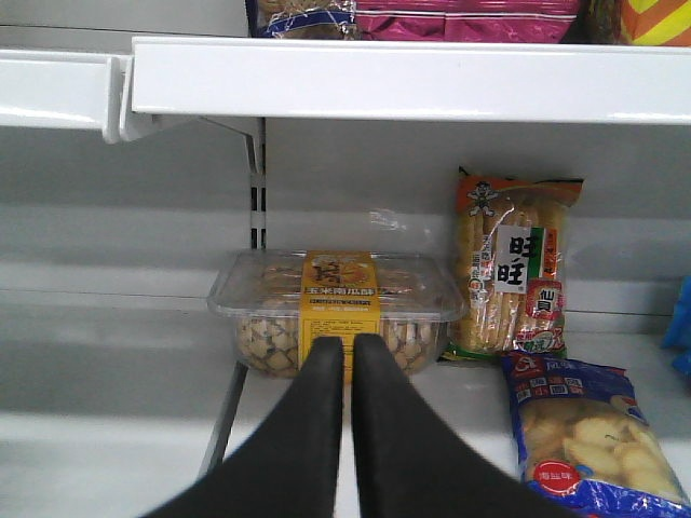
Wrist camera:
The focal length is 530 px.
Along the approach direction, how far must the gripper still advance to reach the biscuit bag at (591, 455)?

20.3 cm

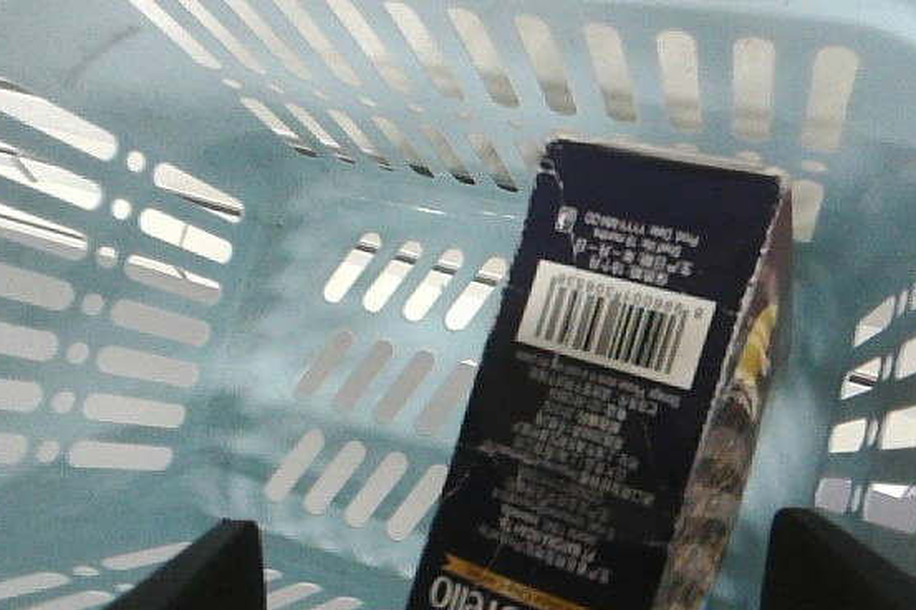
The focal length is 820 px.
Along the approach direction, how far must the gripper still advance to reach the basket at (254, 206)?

24.3 cm

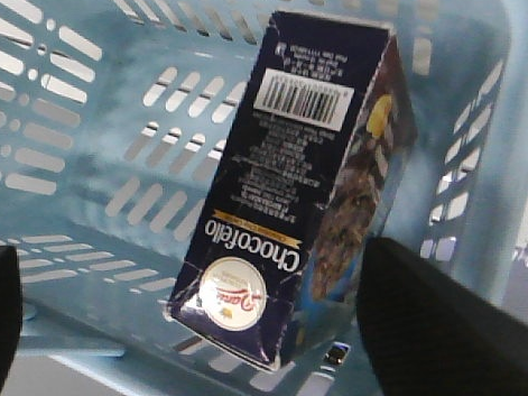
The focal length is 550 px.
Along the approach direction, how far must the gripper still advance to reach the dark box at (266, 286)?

5.1 cm

